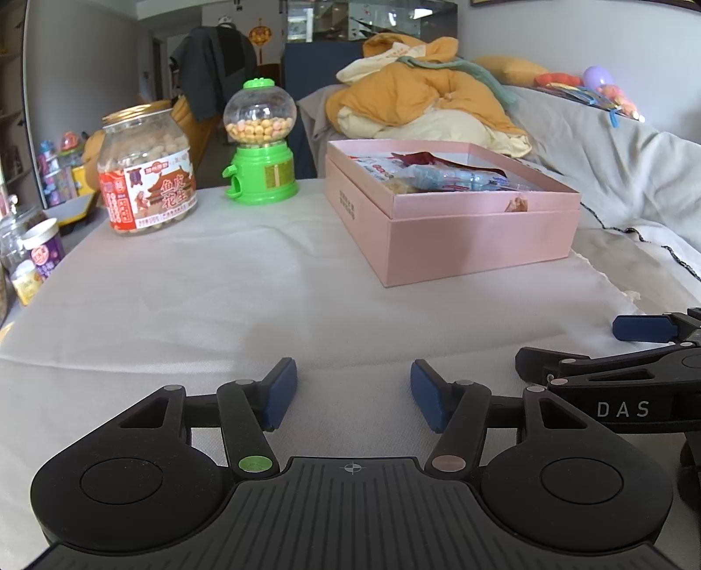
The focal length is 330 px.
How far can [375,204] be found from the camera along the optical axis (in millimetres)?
220

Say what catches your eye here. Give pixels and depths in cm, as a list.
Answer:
- pink open box (477, 239): 22.5 cm
- white tablecloth (196, 285): 22.4 cm
- peanut jar (147, 171): 27.1 cm
- green candy dispenser (260, 145): 33.8 cm

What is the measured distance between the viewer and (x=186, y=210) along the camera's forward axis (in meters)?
0.332

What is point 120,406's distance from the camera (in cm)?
13.3

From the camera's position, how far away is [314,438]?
0.131 metres

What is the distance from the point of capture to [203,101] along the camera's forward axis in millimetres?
1137

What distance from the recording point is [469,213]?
0.213 meters

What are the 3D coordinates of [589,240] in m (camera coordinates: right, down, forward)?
(0.442, -0.090, 0.486)

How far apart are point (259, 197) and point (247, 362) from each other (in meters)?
0.244

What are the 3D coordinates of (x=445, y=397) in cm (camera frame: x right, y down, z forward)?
(3.1, 3.6, 10.1)

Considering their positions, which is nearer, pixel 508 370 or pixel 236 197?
pixel 508 370

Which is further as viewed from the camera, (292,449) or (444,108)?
(444,108)

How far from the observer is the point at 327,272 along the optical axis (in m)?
0.239

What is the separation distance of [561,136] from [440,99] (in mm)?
429

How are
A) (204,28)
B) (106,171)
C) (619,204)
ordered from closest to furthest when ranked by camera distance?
1. (106,171)
2. (619,204)
3. (204,28)

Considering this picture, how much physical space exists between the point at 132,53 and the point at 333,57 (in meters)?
4.221

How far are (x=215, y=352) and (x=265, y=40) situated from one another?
5058mm

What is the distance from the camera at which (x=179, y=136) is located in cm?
30.1
